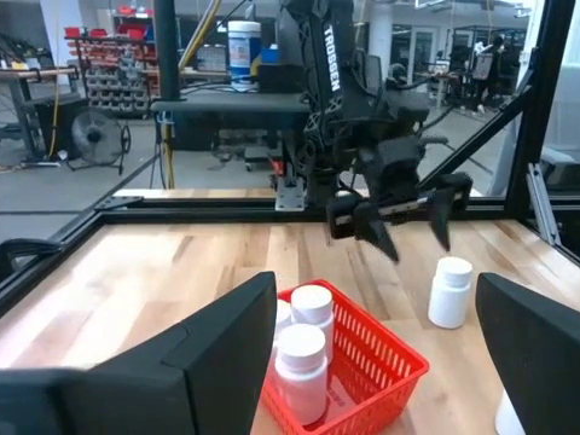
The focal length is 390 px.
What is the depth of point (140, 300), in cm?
45.1
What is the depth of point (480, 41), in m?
3.966
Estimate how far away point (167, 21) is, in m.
0.887
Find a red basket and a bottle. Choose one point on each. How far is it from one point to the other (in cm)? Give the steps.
Red basket: pixel (378, 367), depth ≈ 33.3 cm
Bottle: pixel (300, 361), depth ≈ 27.7 cm
Offset in the image plane ≈ 6.6 cm
Depth offset = 33.3 - 27.7 = 5.6 cm
Distance = √(offset in the image plane² + depth offset²) = √(6.6² + 5.6²) = 8.7 cm
